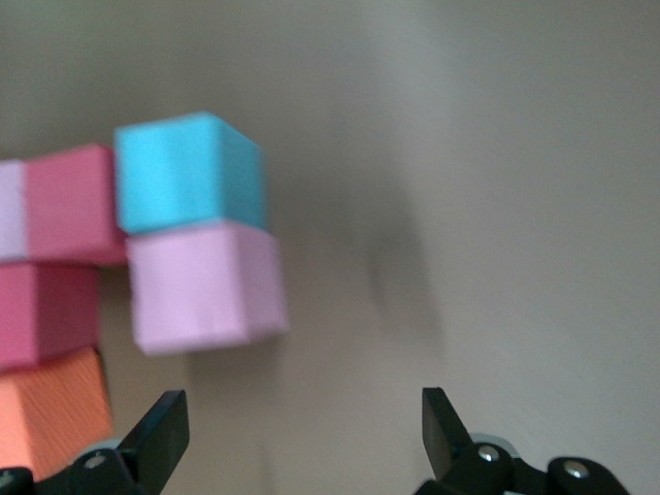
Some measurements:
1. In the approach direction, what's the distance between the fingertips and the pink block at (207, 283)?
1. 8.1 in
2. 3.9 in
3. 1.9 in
3
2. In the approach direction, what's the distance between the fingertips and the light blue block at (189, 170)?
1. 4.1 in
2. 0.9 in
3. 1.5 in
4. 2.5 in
4
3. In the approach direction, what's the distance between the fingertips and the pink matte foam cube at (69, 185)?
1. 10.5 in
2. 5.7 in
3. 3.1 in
3
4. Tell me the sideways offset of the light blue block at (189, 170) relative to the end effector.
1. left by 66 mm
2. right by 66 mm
1
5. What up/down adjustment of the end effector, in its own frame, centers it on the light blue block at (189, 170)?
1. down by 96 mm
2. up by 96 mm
2
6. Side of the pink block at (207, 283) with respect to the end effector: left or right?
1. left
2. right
1
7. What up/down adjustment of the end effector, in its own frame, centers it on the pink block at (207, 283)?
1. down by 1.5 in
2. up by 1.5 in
2
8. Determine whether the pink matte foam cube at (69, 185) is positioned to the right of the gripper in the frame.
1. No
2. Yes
1
